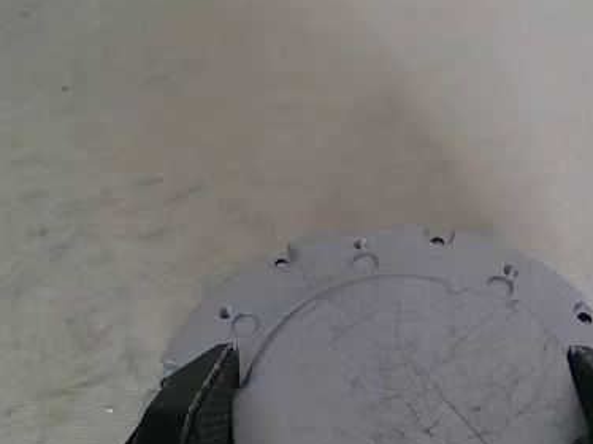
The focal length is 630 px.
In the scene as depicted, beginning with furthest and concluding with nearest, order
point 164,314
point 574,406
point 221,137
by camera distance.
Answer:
point 221,137 → point 164,314 → point 574,406

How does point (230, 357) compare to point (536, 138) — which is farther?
point (536, 138)

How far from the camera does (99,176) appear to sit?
20.3 cm

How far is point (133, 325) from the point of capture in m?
0.162

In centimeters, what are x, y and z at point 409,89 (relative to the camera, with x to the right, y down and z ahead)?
(4.0, -4.6, 22.2)

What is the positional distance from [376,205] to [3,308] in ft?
0.348

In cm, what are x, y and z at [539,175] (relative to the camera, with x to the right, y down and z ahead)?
(7.3, -1.4, 18.6)

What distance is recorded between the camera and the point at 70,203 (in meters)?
0.196

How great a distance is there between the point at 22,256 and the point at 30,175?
35 mm

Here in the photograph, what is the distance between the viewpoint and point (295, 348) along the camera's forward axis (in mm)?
103

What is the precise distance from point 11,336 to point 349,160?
10.8cm

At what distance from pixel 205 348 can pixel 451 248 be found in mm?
49

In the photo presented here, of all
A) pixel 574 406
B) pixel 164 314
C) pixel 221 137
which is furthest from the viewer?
pixel 221 137

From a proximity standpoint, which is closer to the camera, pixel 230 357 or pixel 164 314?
pixel 230 357

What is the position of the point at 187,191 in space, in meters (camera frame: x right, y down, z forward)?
(-0.033, -0.009, 0.196)

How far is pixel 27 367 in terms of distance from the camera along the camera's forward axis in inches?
6.13

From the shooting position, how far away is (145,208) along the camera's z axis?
0.630 feet

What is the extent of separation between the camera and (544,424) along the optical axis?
0.090 m

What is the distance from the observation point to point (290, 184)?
0.194 m

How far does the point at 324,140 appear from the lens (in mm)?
207

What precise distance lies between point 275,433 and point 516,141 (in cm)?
14.0
